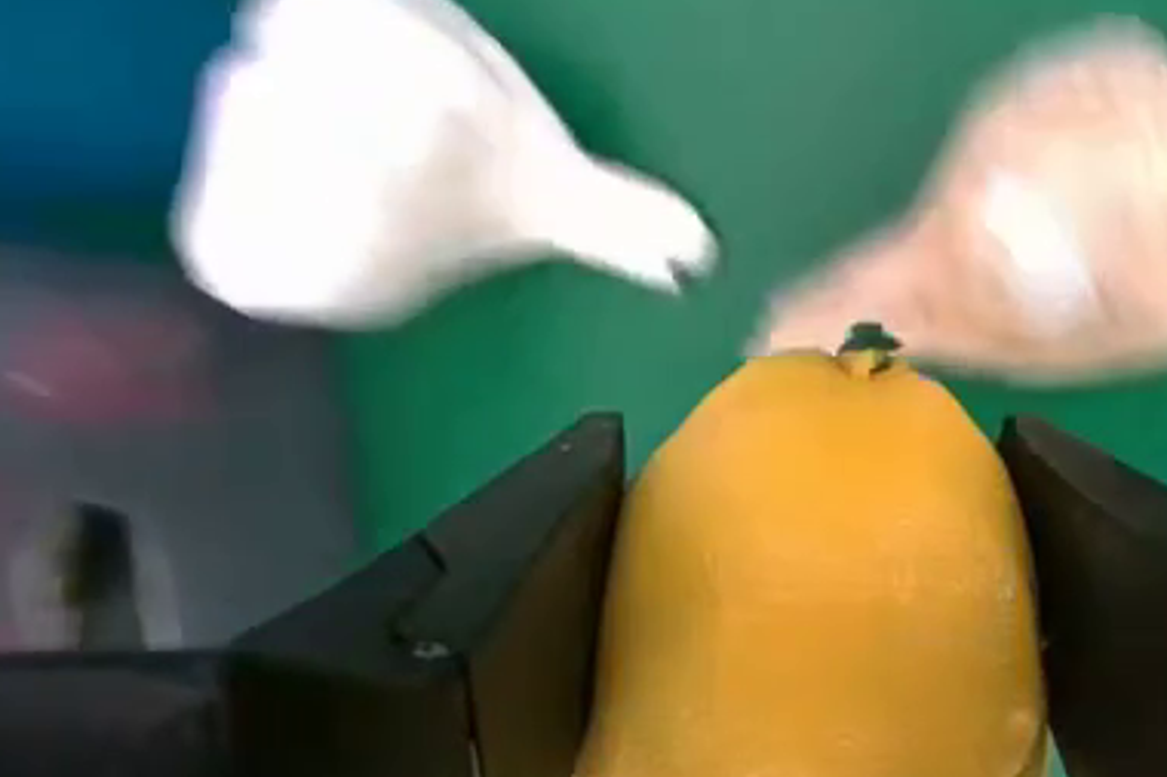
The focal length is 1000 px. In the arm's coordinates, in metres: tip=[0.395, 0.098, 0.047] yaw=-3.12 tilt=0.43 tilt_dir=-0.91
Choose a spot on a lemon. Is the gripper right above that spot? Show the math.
Lemon: at (812, 594)
Going straight down, the gripper lands at: (822, 452)
Gap right in the image ≈ 0.004 m
Gap up in the image ≈ -0.005 m
Image right, in the arm's axes = (cos(yaw), sin(yaw)) = (cos(-3.12), sin(-3.12)) = (-1.000, -0.022)
Image up, in the arm's axes = (-sin(yaw), cos(yaw)) = (0.022, -1.000)
Move = gap right × image right + gap up × image up = 0.004 × (-1.000, -0.022) + (-0.005) × (0.022, -1.000) = (-0.004, 0.005) m
Goal = tip + move = (0.395, 0.098) + (-0.004, 0.005) = (0.391, 0.103) m
Distance to move = √((-0.004)² + 0.005²) = 0.006 m
Lined up (within 0.02 m)? 0.006 < 0.02, so yes
